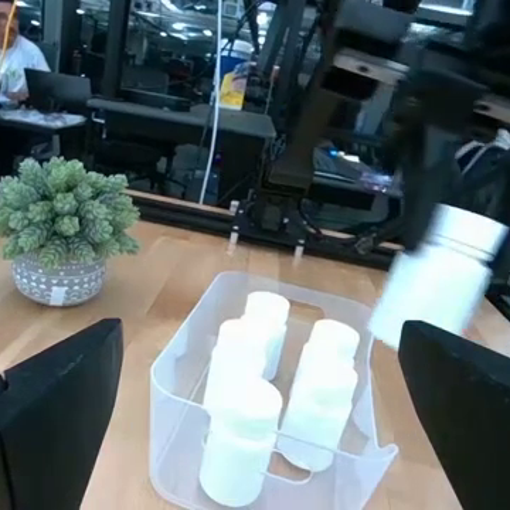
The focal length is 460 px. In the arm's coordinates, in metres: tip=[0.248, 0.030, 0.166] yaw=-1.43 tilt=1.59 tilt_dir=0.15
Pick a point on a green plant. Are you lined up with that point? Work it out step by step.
Green plant: at (64, 214)
Spot straight below the gripper: below the image
Gap right in the image ≈ -0.128 m
Gap up in the image ≈ 0.305 m
Image right, in the arm's axes = (cos(yaw), sin(yaw)) = (cos(-1.43), sin(-1.43)) = (0.140, -0.990)
Image up, in the arm's axes = (-sin(yaw), cos(yaw)) = (0.990, 0.140)
Move = gap right * image right + gap up * image up = -0.128 * (0.140, -0.990) + 0.305 * (0.990, 0.140) = (0.284, 0.169) m
Goal = tip + move = (0.248, 0.030) + (0.284, 0.169) = (0.532, 0.199) m
Distance to move = sqrt(0.284^2 + 0.169^2) = 0.330 m
Lined up (within 0.02 m)? 0.330 >= 0.02, so no
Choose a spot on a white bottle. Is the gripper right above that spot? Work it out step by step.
White bottle: at (240, 441)
Spot straight below the gripper: below the image
Gap right in the image ≈ 0.031 m
Gap up in the image ≈ 0.107 m
Image right, in the arm's axes = (cos(yaw), sin(yaw)) = (cos(-1.43), sin(-1.43)) = (0.140, -0.990)
Image up, in the arm's axes = (-sin(yaw), cos(yaw)) = (0.990, 0.140)
Move = gap right * image right + gap up * image up = 0.031 * (0.140, -0.990) + 0.107 * (0.990, 0.140) = (0.110, -0.016) m
Goal = tip + move = (0.248, 0.030) + (0.110, -0.016) = (0.358, 0.014) m
Distance to move = sqrt(0.110^2 + (-0.016)^2) = 0.111 m
Lined up (within 0.02 m)? 0.111 >= 0.02, so no
